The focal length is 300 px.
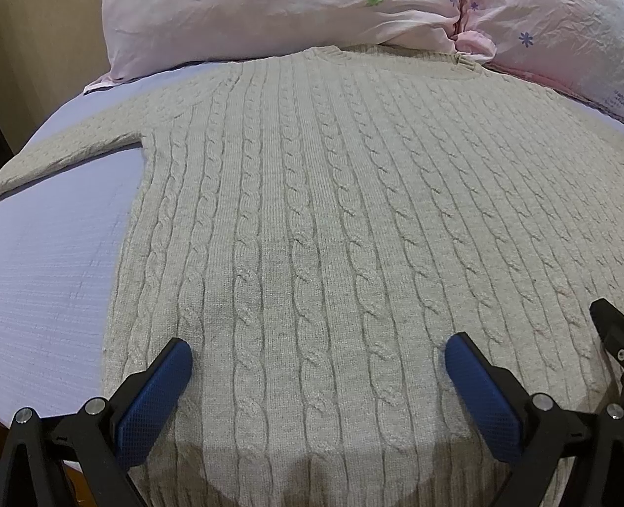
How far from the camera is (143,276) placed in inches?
5.12

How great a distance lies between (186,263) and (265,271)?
0.127 ft

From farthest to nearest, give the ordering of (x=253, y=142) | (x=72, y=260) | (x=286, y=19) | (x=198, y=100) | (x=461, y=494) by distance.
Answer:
(x=286, y=19) > (x=198, y=100) > (x=253, y=142) > (x=72, y=260) > (x=461, y=494)

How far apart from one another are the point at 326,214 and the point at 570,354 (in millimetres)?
145

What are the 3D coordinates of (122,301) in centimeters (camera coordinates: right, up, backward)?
(-8.8, -2.2, -12.1)

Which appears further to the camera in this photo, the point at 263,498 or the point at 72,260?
the point at 72,260

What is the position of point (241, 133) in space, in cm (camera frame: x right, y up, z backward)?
(-5.2, 8.8, -20.8)

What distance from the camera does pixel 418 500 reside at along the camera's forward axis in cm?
7.6

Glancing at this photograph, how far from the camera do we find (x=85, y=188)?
0.618 ft

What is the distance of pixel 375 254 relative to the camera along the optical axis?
13.9 cm

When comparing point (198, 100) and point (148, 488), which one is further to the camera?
point (198, 100)

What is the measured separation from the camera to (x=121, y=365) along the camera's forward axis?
103 mm

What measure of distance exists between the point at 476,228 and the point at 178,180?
0.177m

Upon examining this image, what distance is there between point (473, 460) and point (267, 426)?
78 mm

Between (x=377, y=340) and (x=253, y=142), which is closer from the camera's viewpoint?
(x=377, y=340)

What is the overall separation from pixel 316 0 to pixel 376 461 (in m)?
0.445

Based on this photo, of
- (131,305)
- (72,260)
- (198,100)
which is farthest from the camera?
(198,100)

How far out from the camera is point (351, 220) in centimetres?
15.2

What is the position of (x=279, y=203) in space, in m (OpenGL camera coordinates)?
(-0.017, 0.027, -0.160)

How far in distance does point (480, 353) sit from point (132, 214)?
0.184 m

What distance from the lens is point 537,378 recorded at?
0.318 ft

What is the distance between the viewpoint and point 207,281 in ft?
0.425

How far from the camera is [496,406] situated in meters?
0.066
